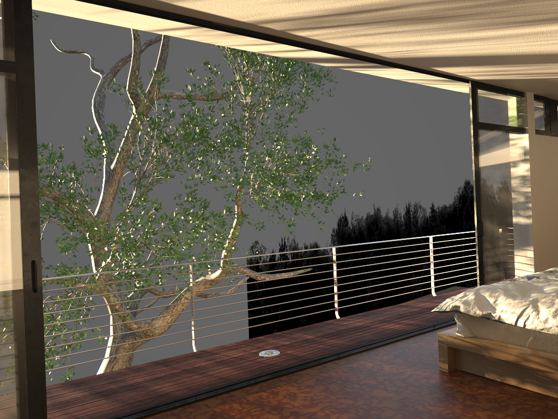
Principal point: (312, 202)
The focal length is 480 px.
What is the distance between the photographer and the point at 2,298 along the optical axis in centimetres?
247

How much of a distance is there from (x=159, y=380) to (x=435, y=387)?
6.36ft

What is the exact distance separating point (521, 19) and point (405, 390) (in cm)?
238

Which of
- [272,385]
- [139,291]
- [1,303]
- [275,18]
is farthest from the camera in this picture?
[139,291]

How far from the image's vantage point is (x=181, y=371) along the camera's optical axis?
144 inches

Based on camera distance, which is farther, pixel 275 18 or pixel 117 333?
pixel 117 333

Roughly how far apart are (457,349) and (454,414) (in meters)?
0.76

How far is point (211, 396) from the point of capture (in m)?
3.15

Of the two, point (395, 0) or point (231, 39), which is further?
point (231, 39)

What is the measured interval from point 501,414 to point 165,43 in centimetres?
1065

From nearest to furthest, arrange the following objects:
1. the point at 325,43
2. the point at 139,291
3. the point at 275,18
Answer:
the point at 275,18 → the point at 325,43 → the point at 139,291

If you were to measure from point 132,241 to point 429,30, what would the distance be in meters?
4.45

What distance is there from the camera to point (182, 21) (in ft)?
10.5

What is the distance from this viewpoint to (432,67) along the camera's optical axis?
4.45m

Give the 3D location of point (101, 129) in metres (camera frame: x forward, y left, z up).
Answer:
(12.67, 5.55, 1.92)

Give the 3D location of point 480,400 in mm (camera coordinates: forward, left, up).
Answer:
(2951, -1029, -1211)

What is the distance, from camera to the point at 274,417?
2819 millimetres

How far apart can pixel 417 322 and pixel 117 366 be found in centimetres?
866

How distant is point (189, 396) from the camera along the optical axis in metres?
3.15

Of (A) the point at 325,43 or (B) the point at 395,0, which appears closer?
(B) the point at 395,0

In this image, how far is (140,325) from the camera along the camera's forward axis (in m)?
10.4

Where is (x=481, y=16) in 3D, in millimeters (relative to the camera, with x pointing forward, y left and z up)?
(2742, -965, 1055)

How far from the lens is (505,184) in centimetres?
544
